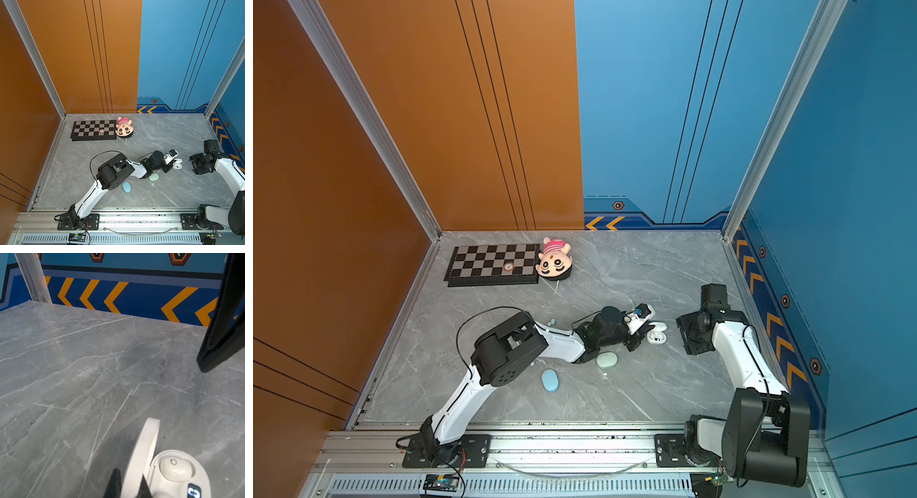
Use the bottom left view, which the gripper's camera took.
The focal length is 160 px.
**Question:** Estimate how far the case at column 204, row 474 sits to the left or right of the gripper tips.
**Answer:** I'd say 5.4 cm to the right.

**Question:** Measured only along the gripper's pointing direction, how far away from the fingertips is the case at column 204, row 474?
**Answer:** Approx. 0.9 cm.

